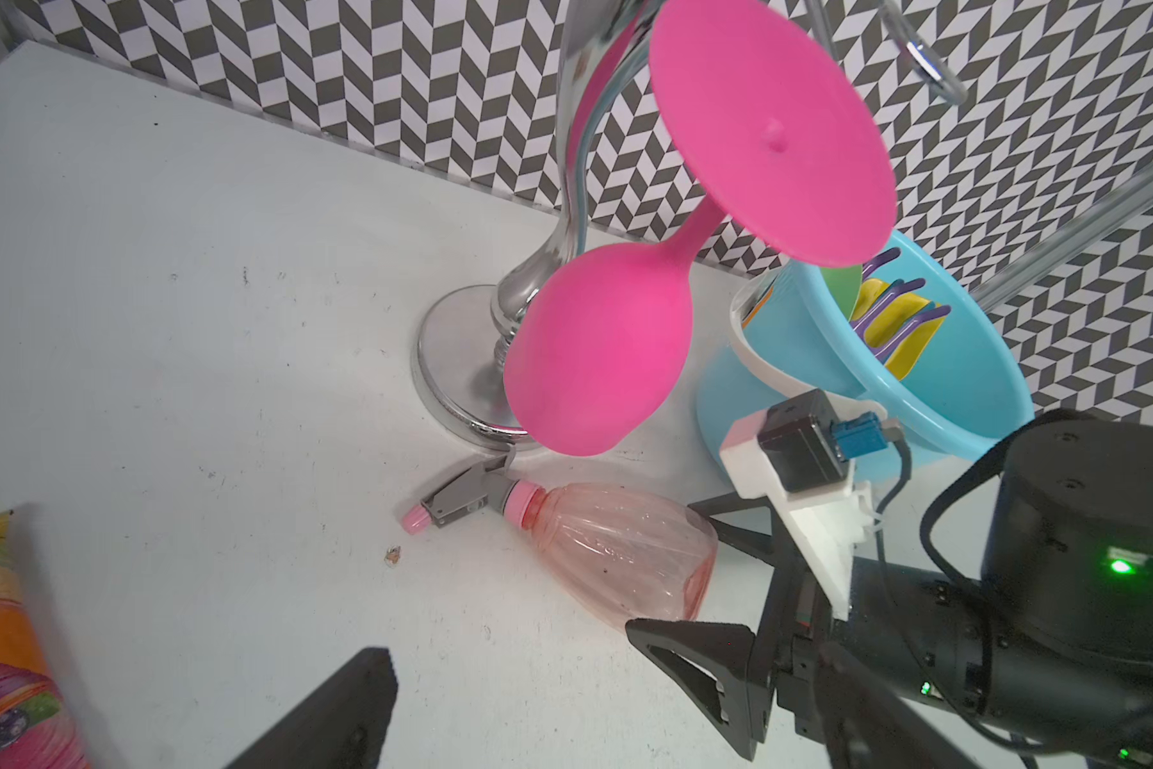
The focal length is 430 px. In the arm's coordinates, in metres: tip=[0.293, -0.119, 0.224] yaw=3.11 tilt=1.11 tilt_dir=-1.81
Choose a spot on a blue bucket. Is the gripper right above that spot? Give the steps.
Blue bucket: pixel (962, 402)
Spot straight below the gripper: (433, 688)
Offset right in the picture ≈ 0.367 m
Offset up in the picture ≈ 0.187 m
Picture right, in the arm's axes = (cos(yaw), sin(yaw)) = (cos(3.11), sin(3.11)) = (-1.000, 0.032)
Picture up, in the arm's axes = (-sin(yaw), cos(yaw)) = (-0.032, -1.000)
Move = offset right × picture right + offset up × picture up = 0.367 × (-1.000, 0.032) + 0.187 × (-0.032, -1.000) = (-0.373, -0.175) m
Goal = tip + move = (0.293, -0.119) + (-0.373, -0.175) = (-0.080, -0.294) m
Distance to move = √((-0.373)² + (-0.175)²) = 0.412 m
Lined up (within 0.02 m)? 0.412 ≥ 0.02, so no
